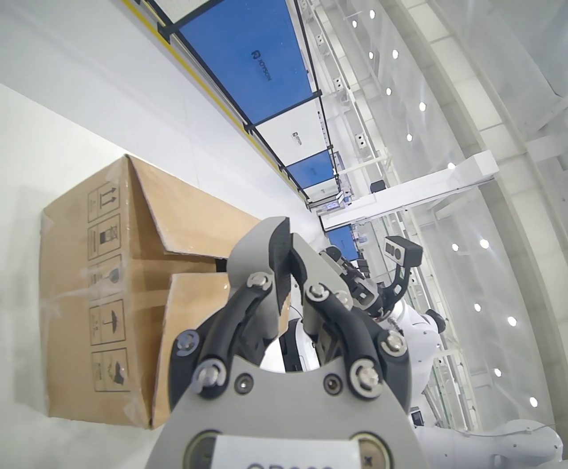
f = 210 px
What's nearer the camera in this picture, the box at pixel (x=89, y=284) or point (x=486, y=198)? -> box at pixel (x=89, y=284)
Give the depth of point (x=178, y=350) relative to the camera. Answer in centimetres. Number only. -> 6.9
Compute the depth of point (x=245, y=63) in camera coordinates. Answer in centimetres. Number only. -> 208.7
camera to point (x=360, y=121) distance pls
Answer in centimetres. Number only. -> 632.9
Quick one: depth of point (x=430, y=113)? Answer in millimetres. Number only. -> 5196
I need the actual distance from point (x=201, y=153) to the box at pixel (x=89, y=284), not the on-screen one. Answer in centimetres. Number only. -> 178.7
